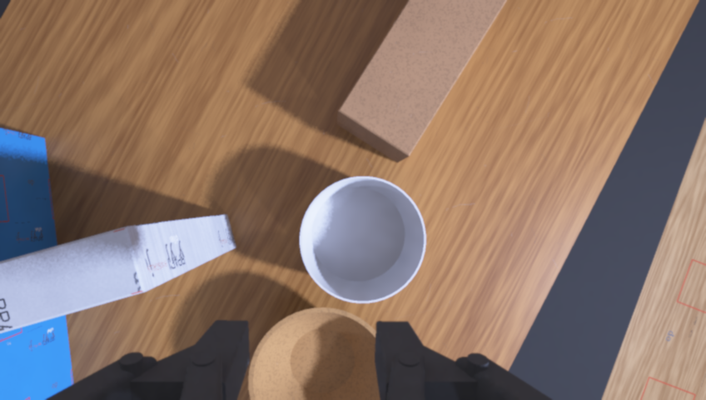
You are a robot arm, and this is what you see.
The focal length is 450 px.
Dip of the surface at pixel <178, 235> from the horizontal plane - 90°
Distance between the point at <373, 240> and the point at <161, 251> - 16 cm
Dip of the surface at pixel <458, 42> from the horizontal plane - 0°
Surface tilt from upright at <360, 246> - 90°
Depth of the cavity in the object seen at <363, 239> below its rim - 4 cm
